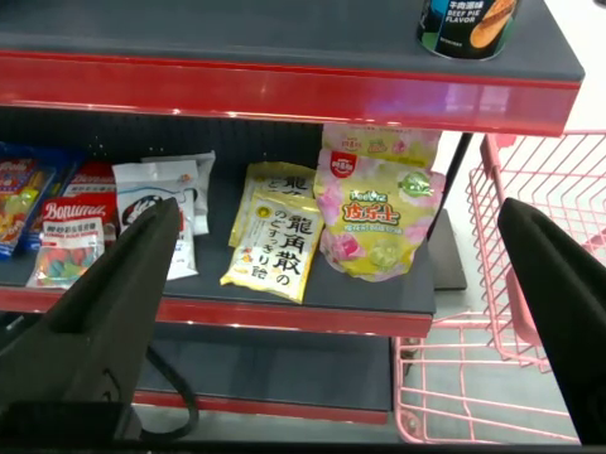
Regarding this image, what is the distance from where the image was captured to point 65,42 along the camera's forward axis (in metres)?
0.31

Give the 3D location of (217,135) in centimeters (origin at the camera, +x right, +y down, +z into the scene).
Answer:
(-15.6, -16.7, 75.6)

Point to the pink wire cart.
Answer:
[523, 314]

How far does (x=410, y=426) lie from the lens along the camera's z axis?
0.90m

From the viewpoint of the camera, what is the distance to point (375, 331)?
65.0cm

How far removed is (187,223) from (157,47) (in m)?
0.41

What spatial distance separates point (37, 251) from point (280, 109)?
583 mm

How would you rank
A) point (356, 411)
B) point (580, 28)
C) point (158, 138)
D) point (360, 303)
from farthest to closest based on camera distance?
point (580, 28) > point (356, 411) > point (158, 138) > point (360, 303)

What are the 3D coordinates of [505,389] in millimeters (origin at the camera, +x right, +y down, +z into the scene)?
(498, 400, 1011)

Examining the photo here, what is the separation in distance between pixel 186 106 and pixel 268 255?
373 mm

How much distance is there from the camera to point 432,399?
95.1 cm

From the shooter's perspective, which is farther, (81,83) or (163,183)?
(163,183)

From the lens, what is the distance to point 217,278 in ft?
2.17

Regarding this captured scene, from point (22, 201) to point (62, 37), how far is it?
1.693 ft

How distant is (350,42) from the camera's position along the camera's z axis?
12.14 inches

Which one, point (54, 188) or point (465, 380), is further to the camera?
point (465, 380)

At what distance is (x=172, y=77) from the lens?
0.31 meters

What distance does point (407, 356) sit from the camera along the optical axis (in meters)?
1.01
